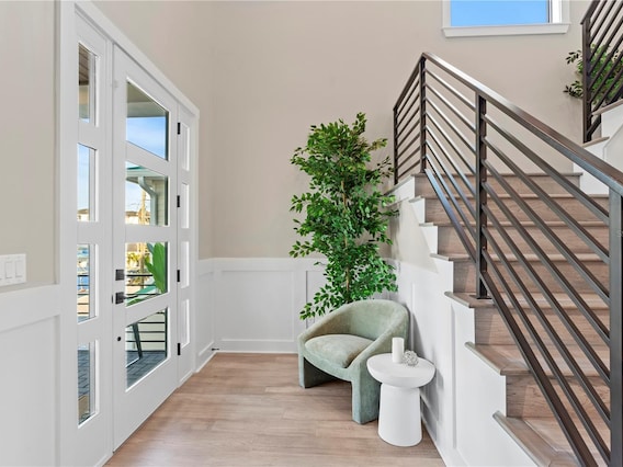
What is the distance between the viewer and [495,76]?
3653mm

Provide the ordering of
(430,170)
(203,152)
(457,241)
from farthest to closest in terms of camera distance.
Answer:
(203,152) > (430,170) > (457,241)

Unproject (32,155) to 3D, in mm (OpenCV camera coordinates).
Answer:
(-1109, -311, 1402)

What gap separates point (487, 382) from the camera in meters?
1.47

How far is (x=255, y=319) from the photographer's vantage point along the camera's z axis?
3679 mm

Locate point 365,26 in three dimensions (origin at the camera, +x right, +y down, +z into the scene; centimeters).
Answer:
(55, -211, 367)

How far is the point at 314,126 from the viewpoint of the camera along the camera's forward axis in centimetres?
334

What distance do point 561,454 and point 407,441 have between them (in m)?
1.10

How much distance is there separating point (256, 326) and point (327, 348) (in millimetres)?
1311

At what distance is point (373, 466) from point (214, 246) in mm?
2480

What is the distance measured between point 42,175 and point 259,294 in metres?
2.45

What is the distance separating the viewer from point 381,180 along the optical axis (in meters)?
3.66

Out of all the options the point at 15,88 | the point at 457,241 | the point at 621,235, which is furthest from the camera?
the point at 457,241

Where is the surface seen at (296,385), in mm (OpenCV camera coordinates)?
(-121, 1221, 2877)

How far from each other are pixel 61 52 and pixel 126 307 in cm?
136

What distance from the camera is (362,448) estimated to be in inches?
80.6

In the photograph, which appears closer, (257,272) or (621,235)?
(621,235)

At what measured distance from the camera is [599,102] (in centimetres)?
270

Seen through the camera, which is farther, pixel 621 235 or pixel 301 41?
pixel 301 41

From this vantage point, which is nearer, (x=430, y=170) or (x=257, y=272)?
(x=430, y=170)

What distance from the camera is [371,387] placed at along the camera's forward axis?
2.34 metres

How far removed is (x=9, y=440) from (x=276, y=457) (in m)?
1.23

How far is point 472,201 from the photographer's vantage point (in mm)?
2335
